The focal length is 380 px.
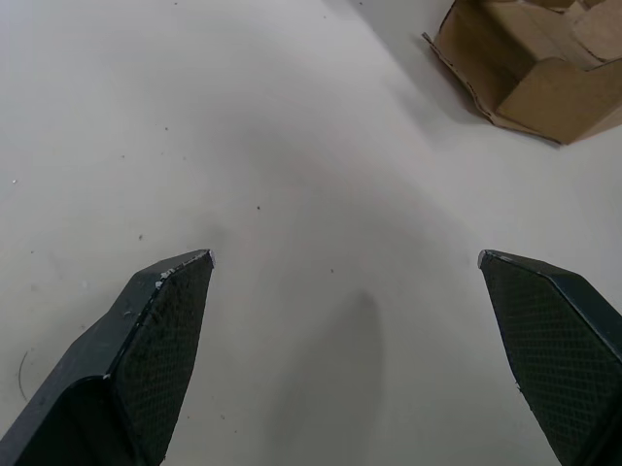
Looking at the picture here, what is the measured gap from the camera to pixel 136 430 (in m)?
0.06

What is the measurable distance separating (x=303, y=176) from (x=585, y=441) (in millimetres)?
105

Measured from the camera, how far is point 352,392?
4.14 inches

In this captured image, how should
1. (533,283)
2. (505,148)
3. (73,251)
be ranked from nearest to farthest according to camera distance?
(533,283) < (73,251) < (505,148)

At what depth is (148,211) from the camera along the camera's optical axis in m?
0.12

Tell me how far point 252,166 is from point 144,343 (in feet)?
0.27

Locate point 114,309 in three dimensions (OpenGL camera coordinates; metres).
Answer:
(-0.035, -0.014, -0.067)

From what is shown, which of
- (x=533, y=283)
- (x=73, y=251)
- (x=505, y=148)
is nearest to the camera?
(x=533, y=283)

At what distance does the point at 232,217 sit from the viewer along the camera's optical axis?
0.12 m

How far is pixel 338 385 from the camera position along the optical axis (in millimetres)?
105

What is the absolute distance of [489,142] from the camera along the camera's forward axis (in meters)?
0.17

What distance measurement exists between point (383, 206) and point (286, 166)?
3.8 centimetres

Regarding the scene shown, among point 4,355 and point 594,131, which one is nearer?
point 4,355

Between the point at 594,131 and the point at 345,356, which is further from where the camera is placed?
the point at 594,131

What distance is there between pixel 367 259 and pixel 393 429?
50 millimetres

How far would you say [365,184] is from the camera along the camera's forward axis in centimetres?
14.2

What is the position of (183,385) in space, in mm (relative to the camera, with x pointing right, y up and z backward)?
(-27, -32, -79)

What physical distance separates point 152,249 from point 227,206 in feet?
0.09

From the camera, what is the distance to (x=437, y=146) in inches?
6.48

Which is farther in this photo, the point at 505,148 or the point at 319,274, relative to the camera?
the point at 505,148

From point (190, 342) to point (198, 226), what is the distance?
45 mm

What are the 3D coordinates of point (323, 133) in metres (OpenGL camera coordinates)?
(0.005, 0.039, -0.150)

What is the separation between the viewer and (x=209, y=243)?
116 mm
